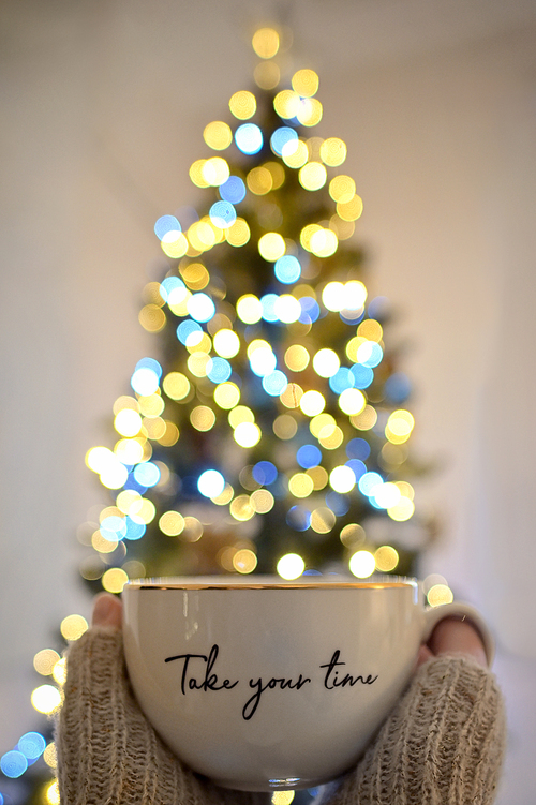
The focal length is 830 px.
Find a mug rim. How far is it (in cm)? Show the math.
Location: (271, 584)
Edges: (125, 584), (417, 582)
Size in the image = sqrt((417 - 125)**2 + (584 - 582)**2) = 292 px
Actual size ~ 12.0 cm
Depth = focal length * actual size / size in the image = 830 * 12.0 / 292 = 34.1 cm
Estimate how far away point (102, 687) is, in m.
0.363
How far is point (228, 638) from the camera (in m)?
0.320
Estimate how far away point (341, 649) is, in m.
0.325
